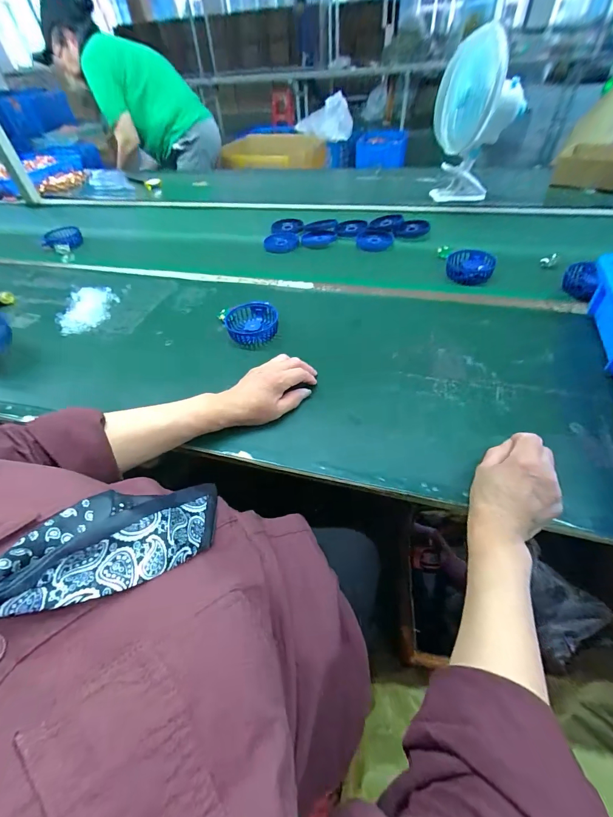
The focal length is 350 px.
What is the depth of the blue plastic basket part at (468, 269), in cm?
69.4
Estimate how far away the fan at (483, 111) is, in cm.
83.8
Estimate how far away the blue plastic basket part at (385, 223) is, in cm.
87.9
